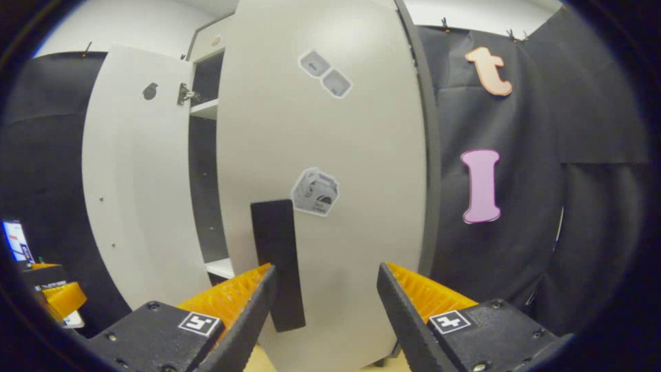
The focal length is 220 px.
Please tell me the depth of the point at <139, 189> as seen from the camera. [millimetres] 293 mm.
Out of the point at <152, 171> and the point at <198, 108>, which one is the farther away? The point at <198, 108>.
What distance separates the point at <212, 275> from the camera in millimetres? 458 mm.
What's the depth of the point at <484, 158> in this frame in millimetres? 685 mm.
